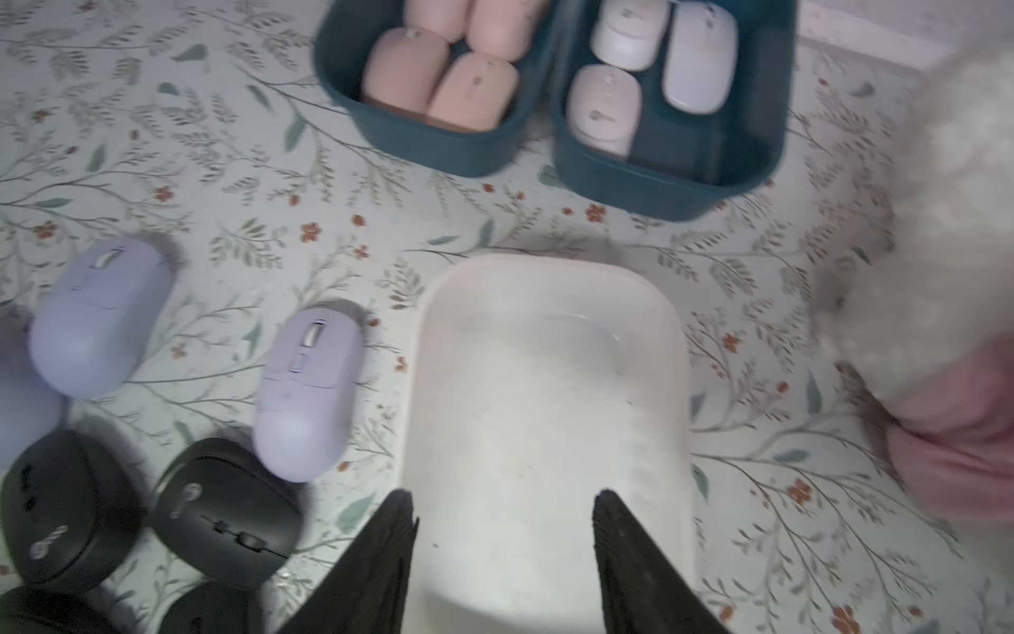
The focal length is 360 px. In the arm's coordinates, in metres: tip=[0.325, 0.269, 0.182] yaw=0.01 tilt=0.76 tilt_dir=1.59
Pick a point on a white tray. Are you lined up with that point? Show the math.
White tray: pixel (547, 392)
Where the gripper would land if lowered vertically: (505, 459)
Offset right in the picture ≈ 0.031 m
Offset up in the picture ≈ 0.044 m
Picture right, in the arm's axes = (cos(yaw), sin(yaw)) = (cos(0.01), sin(0.01)) = (1.000, 0.010)
Picture up, in the arm's axes = (-sin(yaw), cos(yaw)) = (-0.010, 1.000)
Move = offset right × picture right + offset up × picture up = 0.031 × (1.000, 0.010) + 0.044 × (-0.010, 1.000) = (0.031, 0.044) m
Goal = tip + move = (0.325, 0.269) + (0.031, 0.044) = (0.356, 0.313) m
Length of the move = √(0.031² + 0.044²) = 0.054 m
Lined up (within 0.02 m)? 0.054 ≥ 0.02, so no
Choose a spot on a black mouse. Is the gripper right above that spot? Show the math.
Black mouse: pixel (227, 516)
Where the gripper would land if lowered vertically: (505, 459)
Offset right in the picture ≈ -0.169 m
Offset up in the picture ≈ -0.029 m
Picture right, in the arm's axes = (cos(yaw), sin(yaw)) = (cos(0.01), sin(0.01)) = (1.000, 0.010)
Picture up, in the arm's axes = (-sin(yaw), cos(yaw)) = (-0.010, 1.000)
Move = offset right × picture right + offset up × picture up = -0.169 × (1.000, 0.010) + (-0.029) × (-0.010, 1.000) = (-0.169, -0.031) m
Goal = tip + move = (0.325, 0.269) + (-0.169, -0.031) = (0.156, 0.238) m
Length of the move = √((-0.169)² + (-0.031)²) = 0.172 m
Lined up (within 0.02 m)? 0.172 ≥ 0.02, so no
